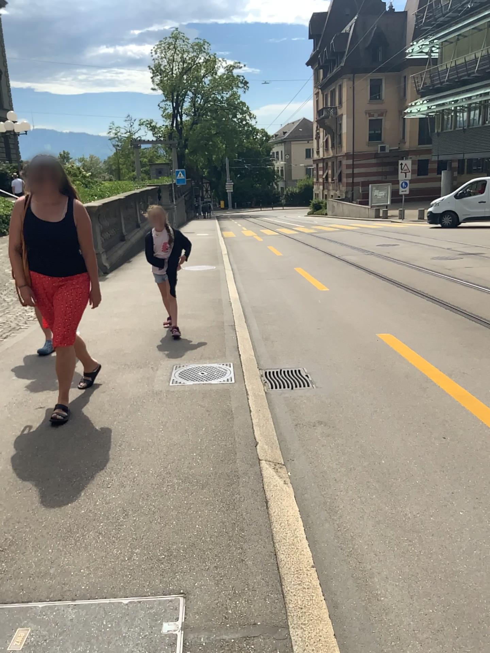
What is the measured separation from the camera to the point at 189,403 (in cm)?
382

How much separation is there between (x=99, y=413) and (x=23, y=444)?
573 millimetres

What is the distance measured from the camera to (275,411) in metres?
3.93

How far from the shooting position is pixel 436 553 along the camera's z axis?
230 centimetres

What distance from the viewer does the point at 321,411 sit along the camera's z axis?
383 cm

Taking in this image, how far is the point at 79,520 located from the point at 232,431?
1.13m

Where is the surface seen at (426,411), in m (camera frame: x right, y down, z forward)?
(1.24, 0.62, 3.72)

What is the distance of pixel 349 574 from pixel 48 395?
268 centimetres

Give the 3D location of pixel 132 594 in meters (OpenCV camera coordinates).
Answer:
(-0.40, 0.99, 1.98)

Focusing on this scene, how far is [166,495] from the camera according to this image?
2.65 metres

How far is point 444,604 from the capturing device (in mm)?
2014

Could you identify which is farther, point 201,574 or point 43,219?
point 43,219

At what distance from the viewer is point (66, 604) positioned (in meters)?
1.93

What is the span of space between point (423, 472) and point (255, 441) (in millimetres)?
934

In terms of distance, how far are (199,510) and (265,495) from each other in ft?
1.09

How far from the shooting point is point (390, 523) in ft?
8.27

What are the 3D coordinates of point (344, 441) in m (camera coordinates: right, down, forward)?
(0.61, 0.75, 3.35)

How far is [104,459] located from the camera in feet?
9.92

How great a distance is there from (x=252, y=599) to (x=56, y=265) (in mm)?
2484
